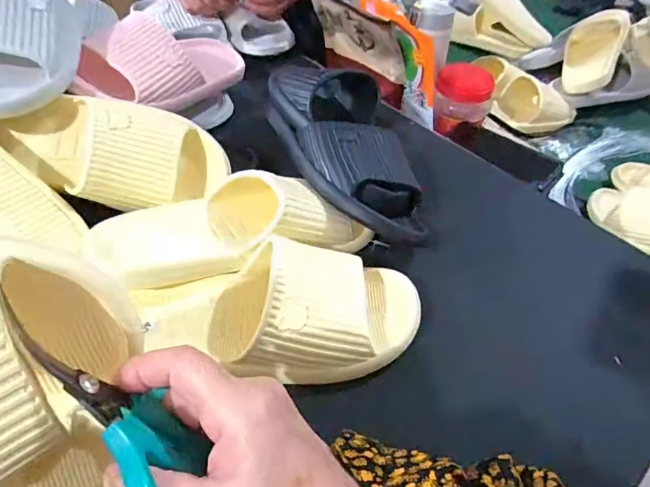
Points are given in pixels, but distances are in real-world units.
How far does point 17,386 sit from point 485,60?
3.127 feet

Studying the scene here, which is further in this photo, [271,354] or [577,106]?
[577,106]

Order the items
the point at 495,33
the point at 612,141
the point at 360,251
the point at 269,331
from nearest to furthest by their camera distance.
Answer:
the point at 269,331, the point at 360,251, the point at 612,141, the point at 495,33

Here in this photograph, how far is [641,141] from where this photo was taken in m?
0.845

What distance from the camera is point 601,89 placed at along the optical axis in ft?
2.990

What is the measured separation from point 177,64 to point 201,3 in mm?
268

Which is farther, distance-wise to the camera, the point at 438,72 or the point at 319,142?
the point at 438,72

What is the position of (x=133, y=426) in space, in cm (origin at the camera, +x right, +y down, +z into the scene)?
(-8.3, 7.9, 19.9)

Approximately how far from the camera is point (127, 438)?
0.620ft

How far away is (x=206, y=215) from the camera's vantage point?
433mm

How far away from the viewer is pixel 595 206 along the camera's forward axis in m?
0.695

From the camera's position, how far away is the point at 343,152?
0.435m

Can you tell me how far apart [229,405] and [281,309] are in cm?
13.6

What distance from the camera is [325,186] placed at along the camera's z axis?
425 millimetres

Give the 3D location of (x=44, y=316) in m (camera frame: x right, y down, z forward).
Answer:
(-0.122, 0.032, 0.199)

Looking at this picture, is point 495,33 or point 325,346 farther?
point 495,33

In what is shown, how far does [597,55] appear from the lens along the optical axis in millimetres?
887

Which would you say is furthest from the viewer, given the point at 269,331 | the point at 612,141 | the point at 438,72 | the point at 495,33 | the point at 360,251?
the point at 495,33

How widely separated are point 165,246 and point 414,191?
0.243m

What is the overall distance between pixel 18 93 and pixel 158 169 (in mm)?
136

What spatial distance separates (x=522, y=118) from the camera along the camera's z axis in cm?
85.8

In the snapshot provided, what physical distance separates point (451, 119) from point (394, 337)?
46.2cm

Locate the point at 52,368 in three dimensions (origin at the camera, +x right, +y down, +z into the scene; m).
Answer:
(-0.113, 0.052, 0.190)
